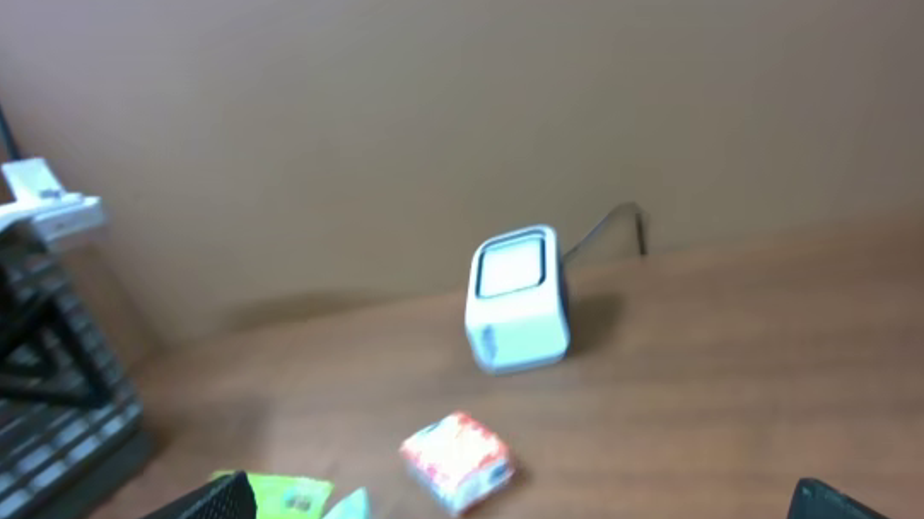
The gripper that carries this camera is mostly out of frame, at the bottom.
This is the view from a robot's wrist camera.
[INFO] the green packet located at column 292, row 497 separation from fingertips: 368 mm
